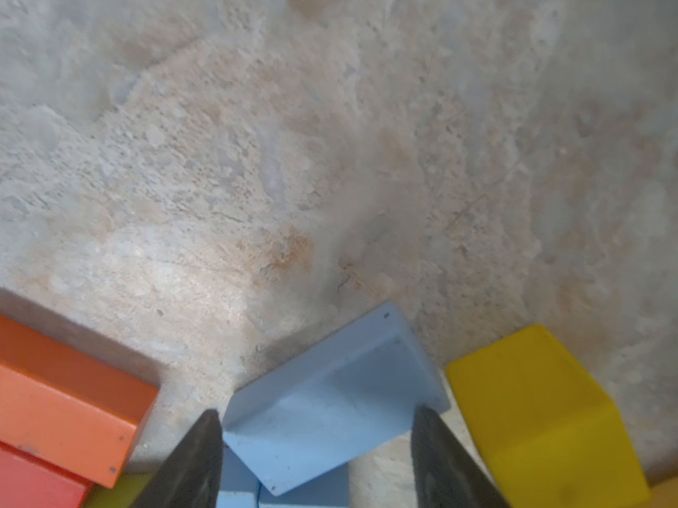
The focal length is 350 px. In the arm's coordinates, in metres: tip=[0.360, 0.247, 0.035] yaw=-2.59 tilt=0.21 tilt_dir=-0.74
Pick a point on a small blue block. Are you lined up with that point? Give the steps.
Small blue block: at (334, 404)
Going straight down, the gripper lands at: (321, 411)
Gap right in the picture: about 0.003 m
Gap up in the picture: about 0.002 m
Picture right, in the arm's axes = (cos(yaw), sin(yaw)) = (cos(-2.59), sin(-2.59)) = (-0.852, -0.524)
Picture up, in the arm's axes = (-sin(yaw), cos(yaw)) = (0.524, -0.852)
Move = gap right * picture right + gap up * picture up = 0.003 * (-0.852, -0.524) + 0.002 * (0.524, -0.852) = (-0.002, -0.003) m
Target = tip + move = (0.360, 0.247) + (-0.002, -0.003) = (0.358, 0.244) m
Distance to move = sqrt((-0.002)^2 + (-0.003)^2) = 0.004 m
Lined up (within 0.02 m)? 0.004 < 0.02, so yes
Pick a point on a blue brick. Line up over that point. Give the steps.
Blue brick: at (239, 485)
Going straight down, the gripper lands at: (321, 411)
Gap right in the picture: about -0.027 m
Gap up in the picture: about -0.034 m
Picture right, in the arm's axes = (cos(yaw), sin(yaw)) = (cos(-2.59), sin(-2.59)) = (-0.852, -0.524)
Picture up, in the arm's axes = (-sin(yaw), cos(yaw)) = (0.524, -0.852)
Move = gap right * picture right + gap up * picture up = -0.027 * (-0.852, -0.524) + (-0.034) * (0.524, -0.852) = (0.005, 0.043) m
Target = tip + move = (0.360, 0.247) + (0.005, 0.043) = (0.365, 0.290) m
Distance to move = sqrt(0.005^2 + 0.043^2) = 0.043 m
Lined up before moving (within 0.02 m)? 0.043 >= 0.02, so no
